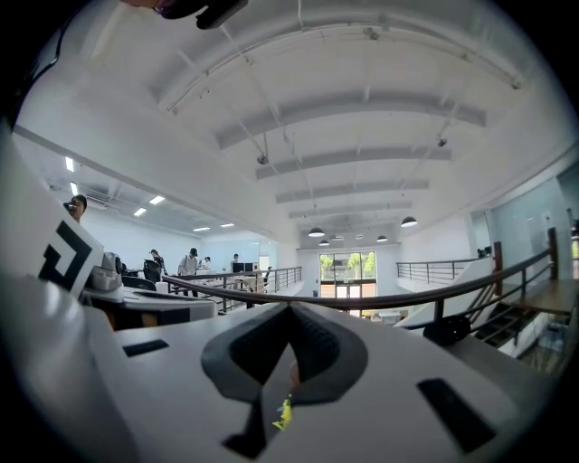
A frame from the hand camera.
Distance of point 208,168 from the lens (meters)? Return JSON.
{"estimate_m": 2.287}
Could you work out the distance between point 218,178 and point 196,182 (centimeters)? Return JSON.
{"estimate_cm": 59.9}
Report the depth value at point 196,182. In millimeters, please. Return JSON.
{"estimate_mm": 2043}
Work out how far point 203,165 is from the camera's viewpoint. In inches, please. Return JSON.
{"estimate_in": 84.9}
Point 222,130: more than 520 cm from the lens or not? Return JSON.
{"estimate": false}
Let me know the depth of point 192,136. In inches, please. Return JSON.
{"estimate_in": 72.1}
